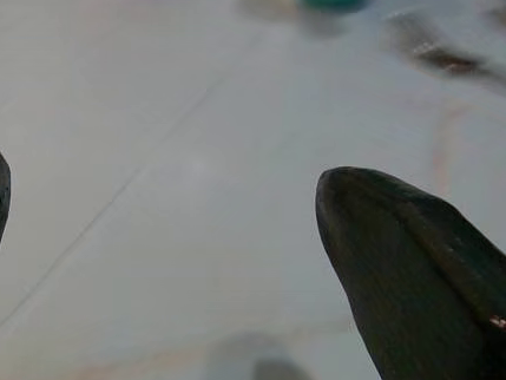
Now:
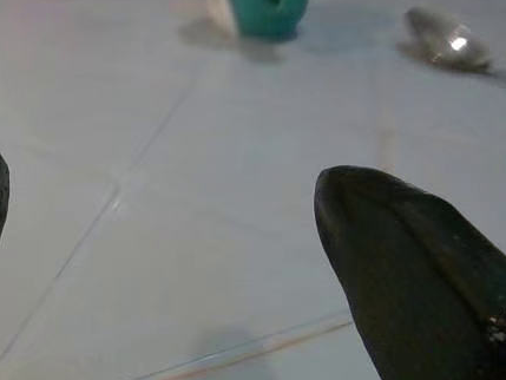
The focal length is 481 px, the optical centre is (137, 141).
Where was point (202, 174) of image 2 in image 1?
[233, 154]
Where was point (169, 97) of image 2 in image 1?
[214, 73]
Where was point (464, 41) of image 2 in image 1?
out of view
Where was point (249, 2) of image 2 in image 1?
out of view
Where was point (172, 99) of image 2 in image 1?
[217, 76]
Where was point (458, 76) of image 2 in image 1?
out of view
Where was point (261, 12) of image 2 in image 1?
out of view
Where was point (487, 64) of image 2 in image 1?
out of view
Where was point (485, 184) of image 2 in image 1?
out of view
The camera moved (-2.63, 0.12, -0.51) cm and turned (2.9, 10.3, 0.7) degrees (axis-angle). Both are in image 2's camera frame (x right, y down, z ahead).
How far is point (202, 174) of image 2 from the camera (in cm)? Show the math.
Same point in image 1: (233, 154)
Lens distortion: small
Corrected for the turn = (233, 154) rotated by (-2.9, -10.3, -0.7) degrees = (146, 177)
Parallax in x = 146 - 202 = -56 px
Pixels from centre = 146 - 137 = 9 px
Depth = (focal length · move right - pixels from centre · move ahead) / parallax = (481 · (-2.63) - 9 · (-0.51)) / (-56) = (-1265.03 - (-4.59)) / (-56) = -1260.44 / (-56) = 22.5 cm
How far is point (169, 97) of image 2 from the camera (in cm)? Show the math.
Same point in image 1: (214, 73)
Lens distortion: small
Corrected for the turn = (214, 73) rotated by (-2.9, -10.3, -0.7) degrees = (126, 98)
Parallax in x = 126 - 169 = -43 px
Pixels from centre = 126 - 137 = -11 px
Depth = (focal length · move right - pixels from centre · move ahead) / parallax = (481 · (-2.63) - (-11) · (-0.51)) / (-43) = (-1265.03 - 5.61) / (-43) = -1270.64 / (-43) = 29.5 cm
